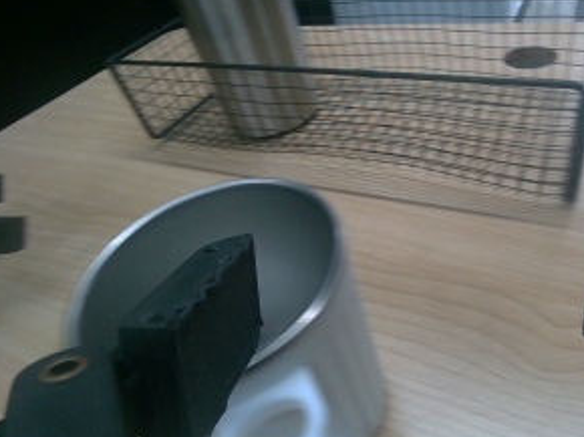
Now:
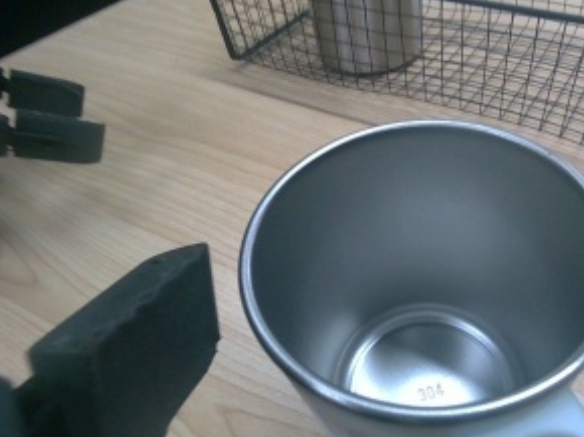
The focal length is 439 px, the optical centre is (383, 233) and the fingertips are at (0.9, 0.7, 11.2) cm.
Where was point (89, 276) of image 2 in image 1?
[14, 351]
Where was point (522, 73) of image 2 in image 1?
[399, 121]
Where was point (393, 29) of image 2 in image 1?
[288, 99]
